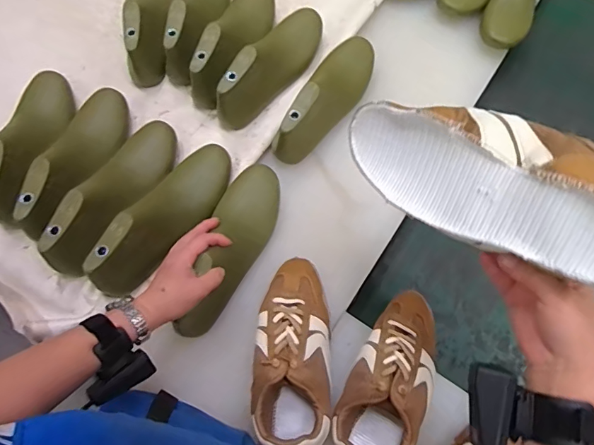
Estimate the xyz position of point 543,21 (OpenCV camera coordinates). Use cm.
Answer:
(47.4, -38.7, 86.5)

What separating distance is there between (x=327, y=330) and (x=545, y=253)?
310mm

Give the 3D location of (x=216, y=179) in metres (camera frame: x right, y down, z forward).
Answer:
(-0.118, -0.064, 0.661)

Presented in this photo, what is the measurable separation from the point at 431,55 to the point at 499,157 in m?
0.516

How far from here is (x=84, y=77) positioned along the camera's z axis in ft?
2.526

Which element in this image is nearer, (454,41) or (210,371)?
(210,371)

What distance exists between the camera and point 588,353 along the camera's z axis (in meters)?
0.325

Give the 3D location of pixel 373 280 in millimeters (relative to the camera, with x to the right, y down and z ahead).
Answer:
(116, 87, 681)

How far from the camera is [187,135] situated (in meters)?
0.705

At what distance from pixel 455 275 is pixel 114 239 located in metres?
0.480

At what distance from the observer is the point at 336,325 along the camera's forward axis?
0.609 metres

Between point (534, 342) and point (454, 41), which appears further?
point (454, 41)

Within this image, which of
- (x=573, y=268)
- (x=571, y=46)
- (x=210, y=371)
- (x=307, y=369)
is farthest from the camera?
(x=571, y=46)

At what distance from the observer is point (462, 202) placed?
36.3cm

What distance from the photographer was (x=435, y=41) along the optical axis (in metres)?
0.792

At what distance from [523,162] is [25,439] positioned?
36.7 centimetres

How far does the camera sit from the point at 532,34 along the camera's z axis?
0.853 meters

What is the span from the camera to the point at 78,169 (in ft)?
2.048

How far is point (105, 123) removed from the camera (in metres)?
0.681

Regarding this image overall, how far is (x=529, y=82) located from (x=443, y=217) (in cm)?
59.2

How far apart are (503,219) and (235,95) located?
1.495 feet

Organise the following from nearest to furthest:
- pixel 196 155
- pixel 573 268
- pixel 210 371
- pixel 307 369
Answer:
pixel 573 268
pixel 307 369
pixel 210 371
pixel 196 155

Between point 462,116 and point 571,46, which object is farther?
point 571,46
